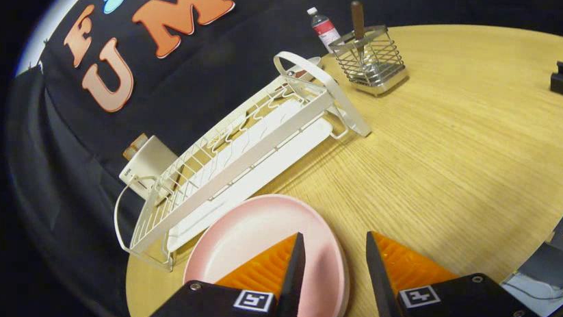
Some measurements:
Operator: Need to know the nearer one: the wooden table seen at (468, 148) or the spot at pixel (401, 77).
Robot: Comparing how far the wooden table seen at (468, 148) and the spot at pixel (401, 77) are from the camera, the nearer is the wooden table seen at (468, 148).
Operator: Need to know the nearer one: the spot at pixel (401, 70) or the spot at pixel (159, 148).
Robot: Comparing how far the spot at pixel (401, 70) and the spot at pixel (159, 148) are from the camera, the nearer is the spot at pixel (401, 70).
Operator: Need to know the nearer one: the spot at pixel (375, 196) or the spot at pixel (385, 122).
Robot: Comparing how far the spot at pixel (375, 196) and the spot at pixel (385, 122) are from the camera, the nearer is the spot at pixel (375, 196).
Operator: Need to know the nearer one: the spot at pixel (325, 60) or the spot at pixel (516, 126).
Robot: Comparing how far the spot at pixel (325, 60) and the spot at pixel (516, 126) are from the camera, the nearer is the spot at pixel (516, 126).
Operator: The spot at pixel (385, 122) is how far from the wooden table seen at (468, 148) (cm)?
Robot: The wooden table seen at (468, 148) and the spot at pixel (385, 122) are 12.5 cm apart.
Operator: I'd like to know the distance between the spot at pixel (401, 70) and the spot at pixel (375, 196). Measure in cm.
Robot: From the spot at pixel (401, 70) to the spot at pixel (375, 196) it is 22.9 cm.
